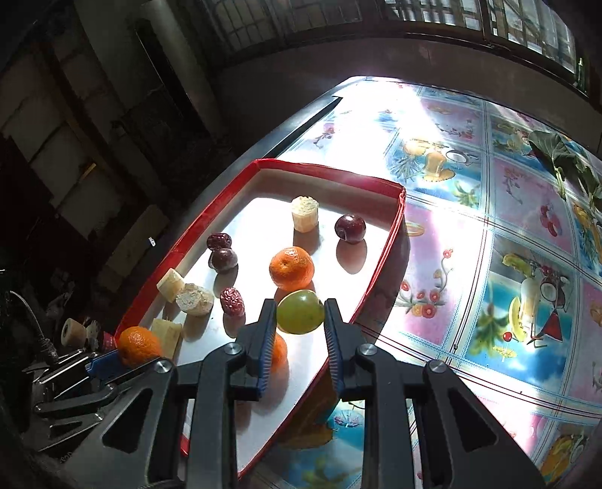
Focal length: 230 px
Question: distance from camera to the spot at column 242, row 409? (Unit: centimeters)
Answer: 14.6 centimeters

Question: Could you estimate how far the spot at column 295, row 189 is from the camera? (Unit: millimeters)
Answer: 276 millimeters

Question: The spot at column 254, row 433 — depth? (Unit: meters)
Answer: 0.133 meters

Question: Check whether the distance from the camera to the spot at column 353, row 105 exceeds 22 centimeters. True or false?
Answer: true

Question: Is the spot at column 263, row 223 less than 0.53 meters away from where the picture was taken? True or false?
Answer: true

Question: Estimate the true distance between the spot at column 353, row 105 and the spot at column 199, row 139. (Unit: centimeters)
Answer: 153.2 centimeters

